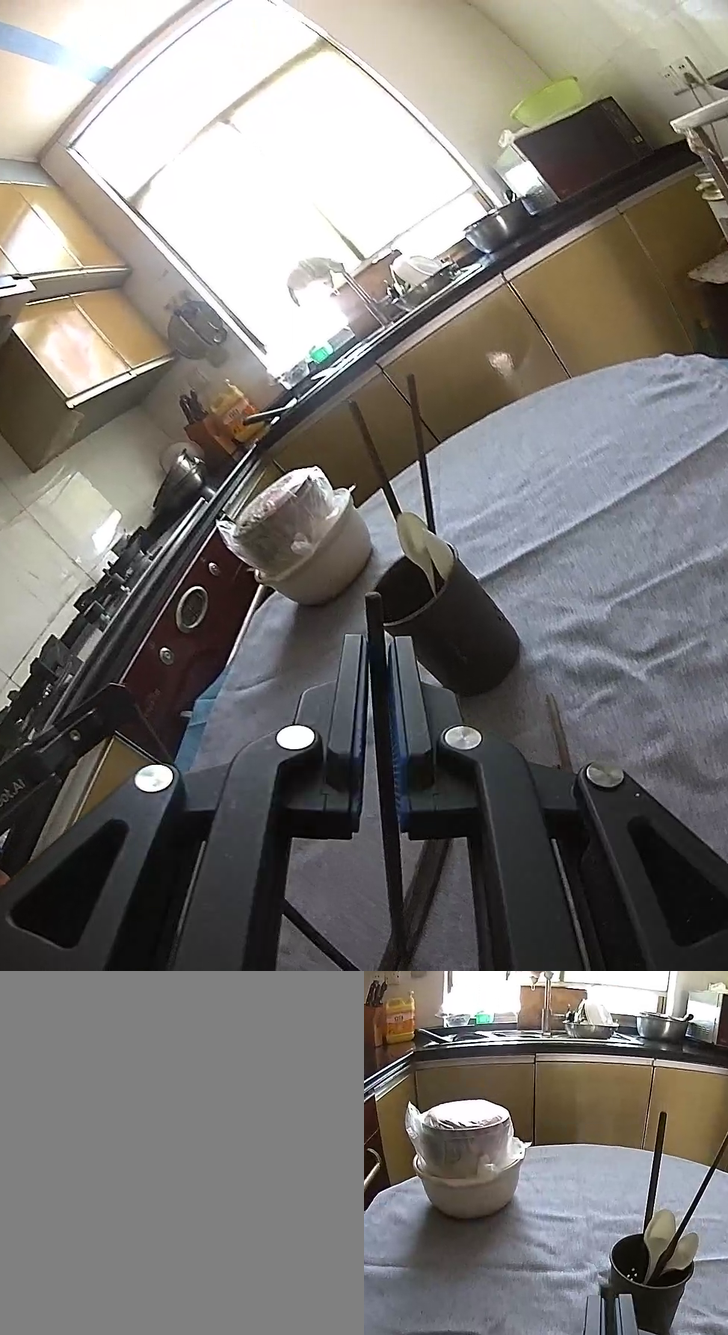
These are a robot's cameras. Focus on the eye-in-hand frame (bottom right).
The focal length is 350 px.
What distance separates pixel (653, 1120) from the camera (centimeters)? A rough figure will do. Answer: 130 cm.
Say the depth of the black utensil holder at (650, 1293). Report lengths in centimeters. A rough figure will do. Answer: 28 cm.
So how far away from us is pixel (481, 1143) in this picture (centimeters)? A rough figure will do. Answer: 49 cm.
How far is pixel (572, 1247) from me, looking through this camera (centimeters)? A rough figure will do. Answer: 48 cm.
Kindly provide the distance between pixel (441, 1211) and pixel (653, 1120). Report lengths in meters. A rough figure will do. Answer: 0.97 m.
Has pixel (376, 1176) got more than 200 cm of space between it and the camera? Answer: No.
